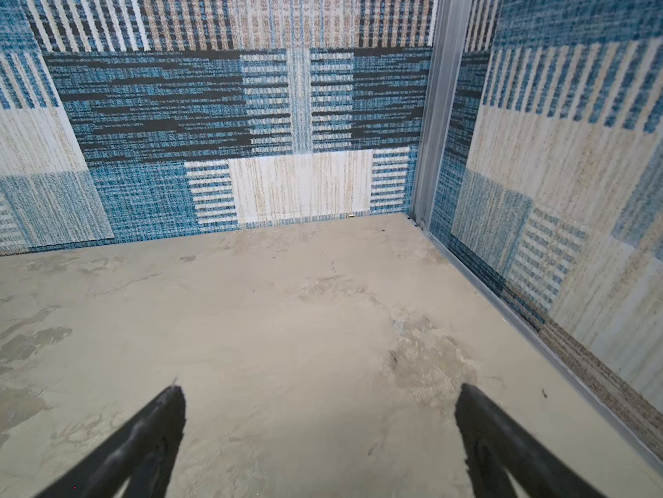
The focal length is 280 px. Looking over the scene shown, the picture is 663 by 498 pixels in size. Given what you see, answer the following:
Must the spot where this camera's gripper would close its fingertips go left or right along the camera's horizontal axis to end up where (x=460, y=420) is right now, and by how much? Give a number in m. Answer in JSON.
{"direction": "right", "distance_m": 0.048}

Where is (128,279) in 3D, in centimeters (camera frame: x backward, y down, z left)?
(-36.7, 3.9, 27.4)

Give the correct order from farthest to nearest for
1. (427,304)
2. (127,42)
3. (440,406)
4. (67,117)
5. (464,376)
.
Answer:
1. (67,117)
2. (127,42)
3. (427,304)
4. (464,376)
5. (440,406)

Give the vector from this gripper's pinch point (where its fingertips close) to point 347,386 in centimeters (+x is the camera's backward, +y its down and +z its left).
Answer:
(-15.6, 6.5, -1.9)

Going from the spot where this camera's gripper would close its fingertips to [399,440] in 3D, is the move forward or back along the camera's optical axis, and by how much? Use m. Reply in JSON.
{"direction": "forward", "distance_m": 0.122}

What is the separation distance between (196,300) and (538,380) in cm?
36.1

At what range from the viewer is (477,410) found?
8.6 cm

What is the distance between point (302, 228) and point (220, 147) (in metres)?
0.182

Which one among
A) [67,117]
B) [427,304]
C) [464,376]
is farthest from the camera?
[67,117]

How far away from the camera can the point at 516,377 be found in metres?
0.261

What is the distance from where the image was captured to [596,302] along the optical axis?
29.0 cm

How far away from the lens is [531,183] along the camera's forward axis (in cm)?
34.4

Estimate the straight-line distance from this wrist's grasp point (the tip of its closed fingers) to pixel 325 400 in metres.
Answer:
0.162

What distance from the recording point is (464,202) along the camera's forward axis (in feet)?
1.520

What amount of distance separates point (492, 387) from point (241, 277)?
0.298 m

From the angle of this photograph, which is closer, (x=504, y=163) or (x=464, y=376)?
(x=464, y=376)

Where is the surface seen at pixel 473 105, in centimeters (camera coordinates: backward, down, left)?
(-41.9, -19.7, -20.7)

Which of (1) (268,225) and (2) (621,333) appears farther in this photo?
(1) (268,225)

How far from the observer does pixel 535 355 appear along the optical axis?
11.09 inches

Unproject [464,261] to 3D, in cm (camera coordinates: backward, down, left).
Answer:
(-48.2, 1.9, -22.3)

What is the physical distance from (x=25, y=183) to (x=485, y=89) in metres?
0.691

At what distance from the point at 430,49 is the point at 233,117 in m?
0.328

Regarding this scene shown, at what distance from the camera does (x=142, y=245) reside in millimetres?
436

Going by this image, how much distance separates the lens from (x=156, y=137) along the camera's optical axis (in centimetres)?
42.4

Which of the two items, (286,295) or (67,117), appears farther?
(67,117)

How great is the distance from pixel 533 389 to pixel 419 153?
0.384 metres

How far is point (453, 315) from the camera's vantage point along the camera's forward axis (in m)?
0.323
